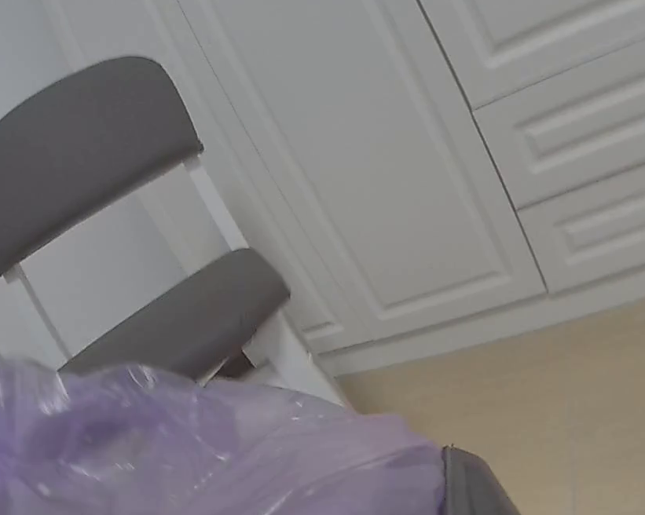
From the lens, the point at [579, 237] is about 59.9 cm away.
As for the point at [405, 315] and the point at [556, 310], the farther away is the point at [405, 315].
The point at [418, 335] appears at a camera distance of 85.7 cm.
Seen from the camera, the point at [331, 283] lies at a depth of 87.6 cm.
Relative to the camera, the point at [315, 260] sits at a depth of 86.5 cm.
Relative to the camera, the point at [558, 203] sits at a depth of 58.9 cm.
